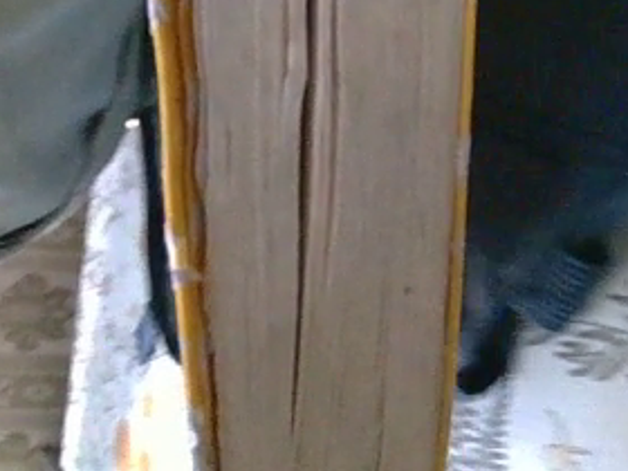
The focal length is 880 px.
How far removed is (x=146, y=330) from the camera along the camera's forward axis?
1.827ft

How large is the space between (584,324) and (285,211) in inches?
8.05

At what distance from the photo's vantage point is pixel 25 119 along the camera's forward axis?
0.23 meters

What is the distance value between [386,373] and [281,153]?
0.057 ft

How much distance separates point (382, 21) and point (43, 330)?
0.74 metres

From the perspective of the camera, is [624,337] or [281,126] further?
[624,337]

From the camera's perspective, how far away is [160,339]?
1.751 ft

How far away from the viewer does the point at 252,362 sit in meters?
0.06

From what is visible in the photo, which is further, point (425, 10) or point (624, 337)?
point (624, 337)

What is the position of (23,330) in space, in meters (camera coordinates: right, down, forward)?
(-0.247, 0.081, 0.741)

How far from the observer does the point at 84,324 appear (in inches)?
26.78

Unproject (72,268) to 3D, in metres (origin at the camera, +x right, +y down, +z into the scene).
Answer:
(-0.208, 0.028, 0.752)

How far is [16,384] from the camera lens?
74.5cm

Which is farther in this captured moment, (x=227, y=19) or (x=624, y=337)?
(x=624, y=337)

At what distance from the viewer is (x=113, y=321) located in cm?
61.8

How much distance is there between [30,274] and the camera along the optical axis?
737mm

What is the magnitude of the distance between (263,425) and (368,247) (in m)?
0.01

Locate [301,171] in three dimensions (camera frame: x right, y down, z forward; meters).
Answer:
(-0.001, -0.004, 0.061)

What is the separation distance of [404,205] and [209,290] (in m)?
0.01

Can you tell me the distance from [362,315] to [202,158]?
0.61 inches

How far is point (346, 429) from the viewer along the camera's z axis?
0.06 m
